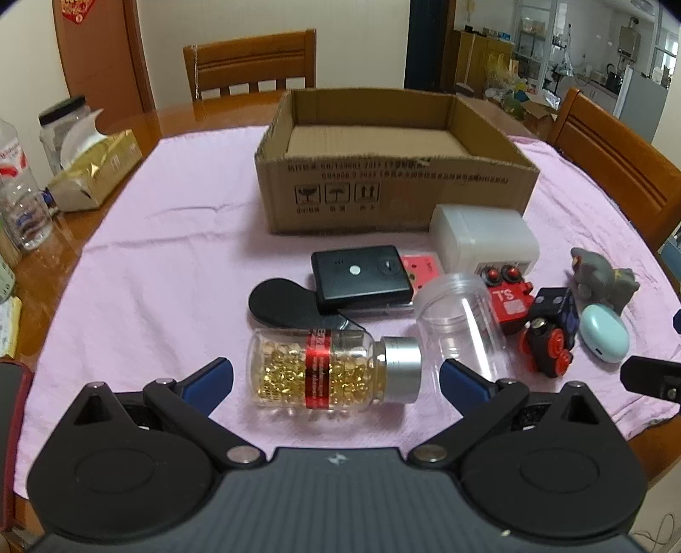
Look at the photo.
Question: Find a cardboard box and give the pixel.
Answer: (396, 187)

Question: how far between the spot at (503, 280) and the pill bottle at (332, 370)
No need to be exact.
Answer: Somewhere around 149 mm.

